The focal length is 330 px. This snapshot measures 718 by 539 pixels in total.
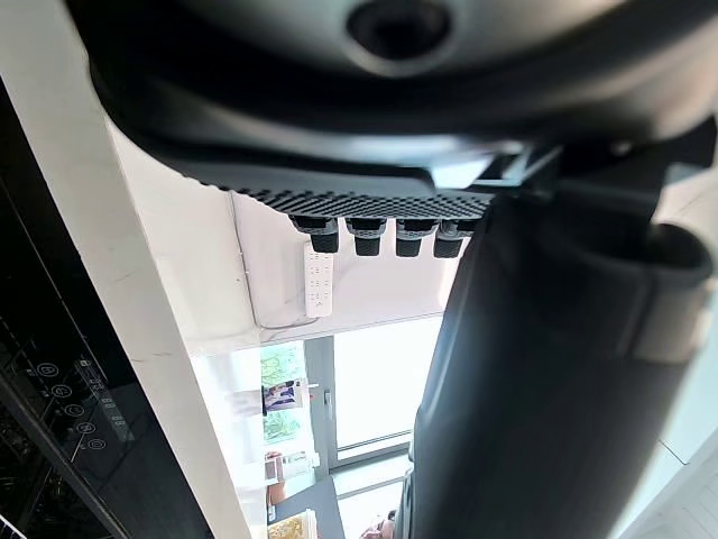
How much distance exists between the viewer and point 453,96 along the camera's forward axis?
0.044 metres

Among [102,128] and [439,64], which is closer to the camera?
[439,64]

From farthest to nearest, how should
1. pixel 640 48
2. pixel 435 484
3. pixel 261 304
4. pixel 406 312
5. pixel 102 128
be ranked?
1. pixel 406 312
2. pixel 261 304
3. pixel 102 128
4. pixel 435 484
5. pixel 640 48

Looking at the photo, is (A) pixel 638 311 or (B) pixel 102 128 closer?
(A) pixel 638 311

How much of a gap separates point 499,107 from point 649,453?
0.048 meters

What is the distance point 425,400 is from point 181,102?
61 mm

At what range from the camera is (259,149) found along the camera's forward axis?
52 mm

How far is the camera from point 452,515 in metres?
0.056

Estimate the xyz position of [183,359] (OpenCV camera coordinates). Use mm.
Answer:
(-141, 53, 248)

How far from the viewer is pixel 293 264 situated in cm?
84.7

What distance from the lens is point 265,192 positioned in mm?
70

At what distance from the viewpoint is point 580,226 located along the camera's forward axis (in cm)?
4.4

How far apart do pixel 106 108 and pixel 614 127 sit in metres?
0.073

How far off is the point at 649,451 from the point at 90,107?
23.5 cm

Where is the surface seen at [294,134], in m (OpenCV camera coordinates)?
(-0.012, -0.023, 0.049)

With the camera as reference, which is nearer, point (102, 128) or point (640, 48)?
point (640, 48)

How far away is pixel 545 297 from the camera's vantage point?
0.046m

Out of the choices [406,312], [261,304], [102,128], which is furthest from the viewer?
[406,312]

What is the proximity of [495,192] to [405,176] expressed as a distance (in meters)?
0.015

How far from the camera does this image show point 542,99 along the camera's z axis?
0.043 metres

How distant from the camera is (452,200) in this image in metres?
0.061

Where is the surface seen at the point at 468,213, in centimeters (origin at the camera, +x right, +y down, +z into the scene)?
(2.0, -1.5, 6.9)
